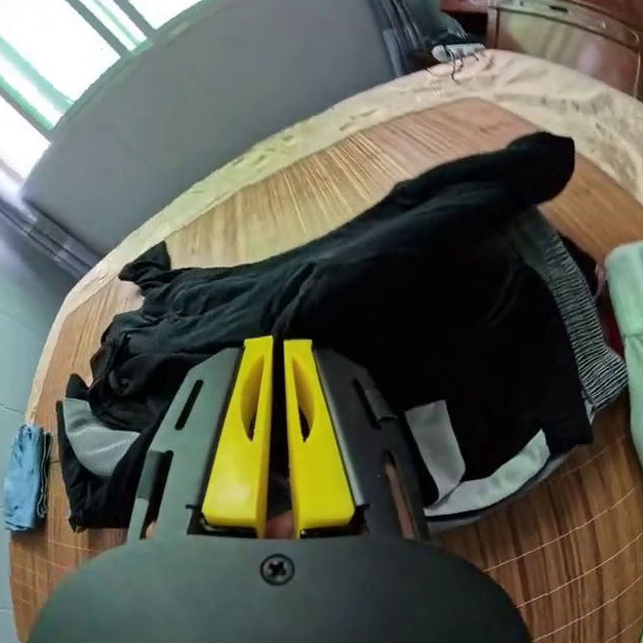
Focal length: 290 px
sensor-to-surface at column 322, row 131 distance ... 77.2 centimeters
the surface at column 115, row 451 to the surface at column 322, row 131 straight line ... 94.4 centimeters
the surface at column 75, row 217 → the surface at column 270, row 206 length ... 170.9 centimeters
